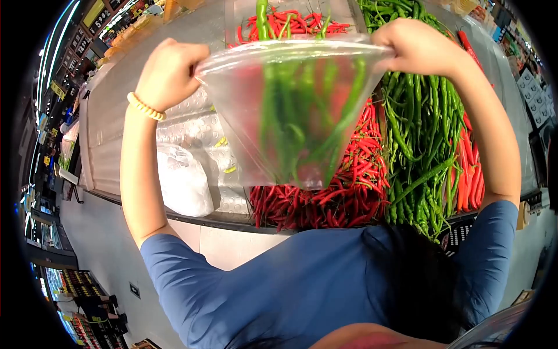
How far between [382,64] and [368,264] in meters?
0.26

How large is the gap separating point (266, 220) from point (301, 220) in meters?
0.10

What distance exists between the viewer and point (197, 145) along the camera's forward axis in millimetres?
534

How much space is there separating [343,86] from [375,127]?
194 mm

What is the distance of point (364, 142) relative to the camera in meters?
0.40

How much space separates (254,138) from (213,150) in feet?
0.90

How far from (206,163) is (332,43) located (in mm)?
513

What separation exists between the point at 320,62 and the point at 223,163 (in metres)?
0.42

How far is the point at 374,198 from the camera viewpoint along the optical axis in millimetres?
422

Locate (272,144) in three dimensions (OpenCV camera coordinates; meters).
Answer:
(-0.028, -0.047, 0.340)

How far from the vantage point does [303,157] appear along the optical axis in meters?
0.37

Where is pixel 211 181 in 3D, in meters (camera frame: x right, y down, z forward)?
(-0.245, 0.041, 0.540)

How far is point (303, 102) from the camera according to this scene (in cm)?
29.0

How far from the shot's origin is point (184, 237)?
4.999 ft

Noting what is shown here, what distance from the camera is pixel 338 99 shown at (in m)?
0.29

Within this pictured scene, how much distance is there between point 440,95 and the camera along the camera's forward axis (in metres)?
0.29

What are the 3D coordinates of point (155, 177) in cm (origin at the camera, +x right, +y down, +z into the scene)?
(-19.2, 1.3, 20.9)

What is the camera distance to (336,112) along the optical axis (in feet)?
0.98
